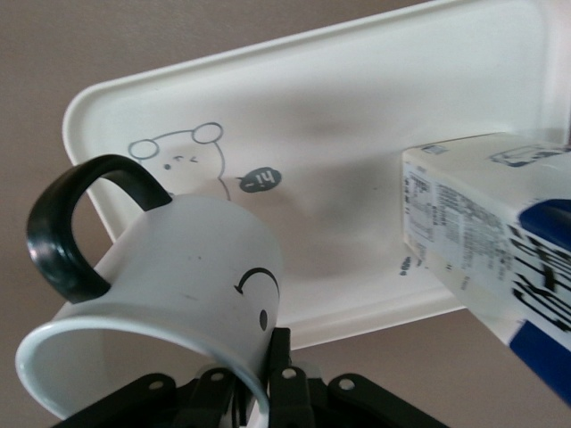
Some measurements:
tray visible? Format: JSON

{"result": true}

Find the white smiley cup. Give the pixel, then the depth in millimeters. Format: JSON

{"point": [169, 285], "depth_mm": 117}

